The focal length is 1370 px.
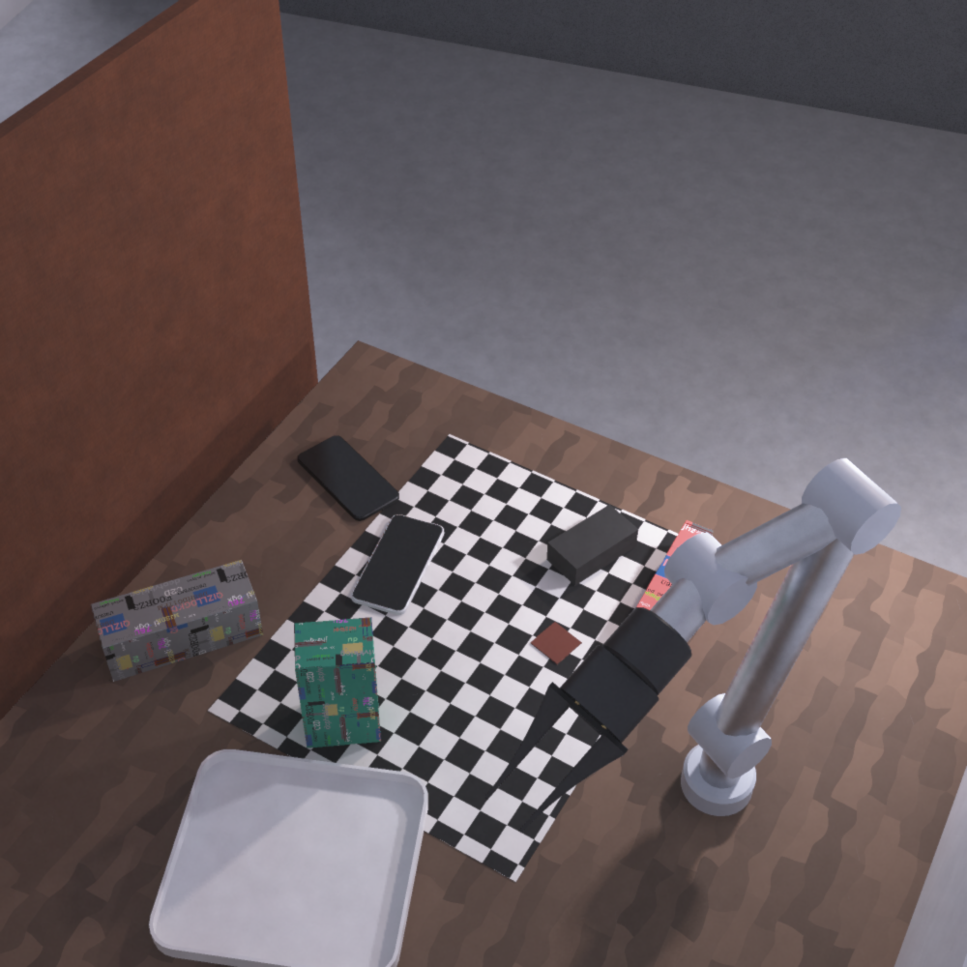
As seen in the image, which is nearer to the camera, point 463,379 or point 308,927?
point 308,927

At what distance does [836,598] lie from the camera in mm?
1779

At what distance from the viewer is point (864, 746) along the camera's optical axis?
5.338 ft

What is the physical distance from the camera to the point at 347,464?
1.92 m

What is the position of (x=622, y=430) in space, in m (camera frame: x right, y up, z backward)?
(0.323, 0.123, -3.185)

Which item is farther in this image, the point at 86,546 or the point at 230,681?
the point at 86,546

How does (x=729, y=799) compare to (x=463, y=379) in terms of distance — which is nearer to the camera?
(x=729, y=799)

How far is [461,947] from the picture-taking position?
57.18 inches

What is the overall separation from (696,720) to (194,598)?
0.62m

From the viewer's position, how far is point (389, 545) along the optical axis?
71.56 inches

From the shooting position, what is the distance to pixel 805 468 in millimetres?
3110

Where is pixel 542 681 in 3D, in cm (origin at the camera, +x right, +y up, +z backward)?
(7.3, -24.3, -168.3)

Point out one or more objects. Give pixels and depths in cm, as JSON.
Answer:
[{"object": "tile", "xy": [556, 642], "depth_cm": 172.1}, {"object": "phone", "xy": [348, 478], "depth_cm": 190.0}]

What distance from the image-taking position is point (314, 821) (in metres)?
1.55

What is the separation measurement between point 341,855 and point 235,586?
0.36 m

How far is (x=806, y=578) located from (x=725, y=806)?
34.1 cm

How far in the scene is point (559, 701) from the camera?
1322 mm

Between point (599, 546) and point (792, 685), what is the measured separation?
300 millimetres
